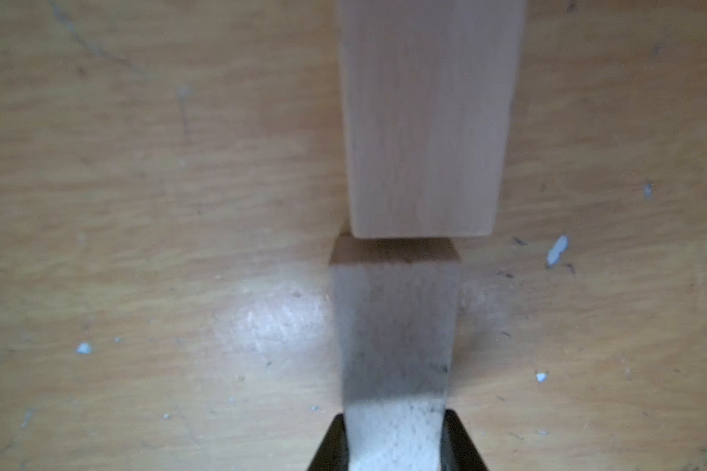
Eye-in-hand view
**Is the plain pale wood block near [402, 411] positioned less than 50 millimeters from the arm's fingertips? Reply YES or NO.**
YES

